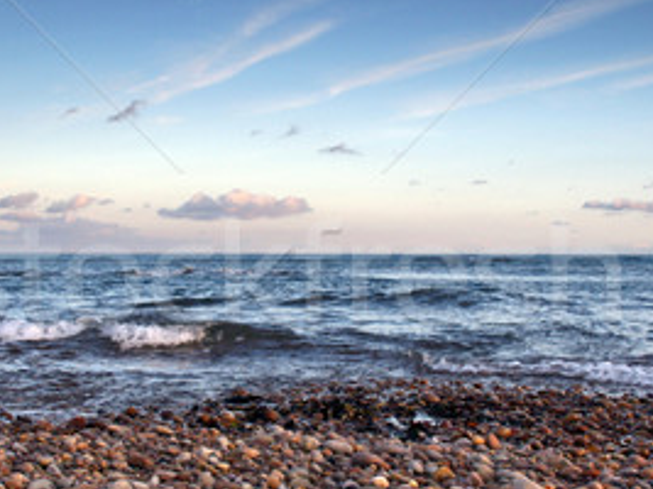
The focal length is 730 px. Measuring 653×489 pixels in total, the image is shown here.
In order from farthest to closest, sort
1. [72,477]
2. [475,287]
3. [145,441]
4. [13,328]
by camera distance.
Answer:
[475,287]
[13,328]
[145,441]
[72,477]

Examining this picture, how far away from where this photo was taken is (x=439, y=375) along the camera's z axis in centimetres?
1115

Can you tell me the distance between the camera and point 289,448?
5926 mm

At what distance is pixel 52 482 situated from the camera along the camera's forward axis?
186 inches

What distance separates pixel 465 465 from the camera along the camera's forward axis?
18.1ft

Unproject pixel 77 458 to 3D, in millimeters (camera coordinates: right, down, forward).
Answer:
(-1890, 1623, 5362)

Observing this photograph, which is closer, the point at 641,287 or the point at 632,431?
the point at 632,431

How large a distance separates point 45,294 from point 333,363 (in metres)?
20.1

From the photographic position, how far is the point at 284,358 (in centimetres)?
1272

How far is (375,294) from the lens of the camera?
2794 centimetres

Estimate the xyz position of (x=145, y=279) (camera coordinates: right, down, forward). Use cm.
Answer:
(-1054, 210, 4180)

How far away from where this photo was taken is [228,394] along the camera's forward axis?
9.16 metres

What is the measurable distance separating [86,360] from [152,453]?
694 centimetres

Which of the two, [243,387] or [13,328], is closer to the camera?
[243,387]

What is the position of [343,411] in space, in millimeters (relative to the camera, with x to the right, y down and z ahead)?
(177, 1839, 7944)

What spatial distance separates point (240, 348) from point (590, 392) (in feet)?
21.7

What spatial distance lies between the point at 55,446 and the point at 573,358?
9275 mm

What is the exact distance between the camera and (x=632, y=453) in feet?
20.8

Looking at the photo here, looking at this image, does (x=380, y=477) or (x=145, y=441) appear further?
(x=145, y=441)

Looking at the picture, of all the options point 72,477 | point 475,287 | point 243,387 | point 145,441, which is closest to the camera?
point 72,477

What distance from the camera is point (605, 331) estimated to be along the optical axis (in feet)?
54.1

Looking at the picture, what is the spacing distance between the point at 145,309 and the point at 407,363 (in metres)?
12.1

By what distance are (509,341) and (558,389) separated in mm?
5128
